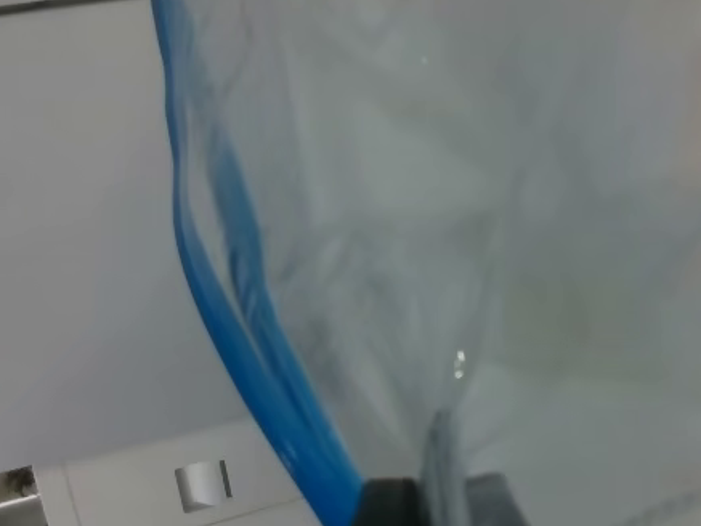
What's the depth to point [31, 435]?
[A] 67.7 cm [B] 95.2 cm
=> B
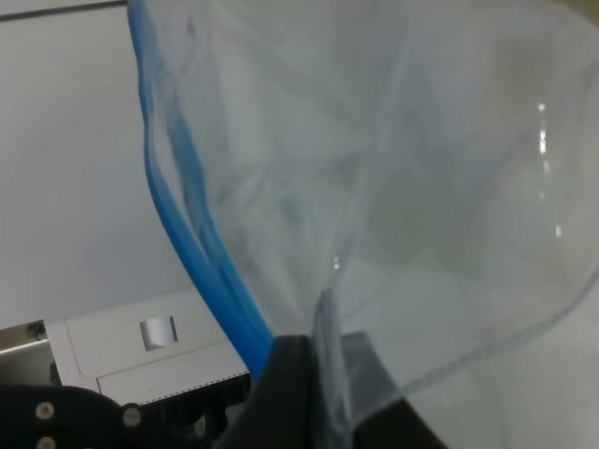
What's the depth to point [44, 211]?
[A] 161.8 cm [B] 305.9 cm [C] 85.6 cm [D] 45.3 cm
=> C
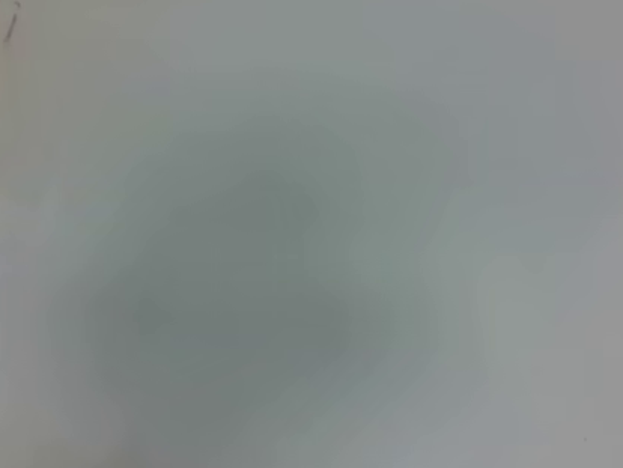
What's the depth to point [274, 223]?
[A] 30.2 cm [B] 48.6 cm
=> B
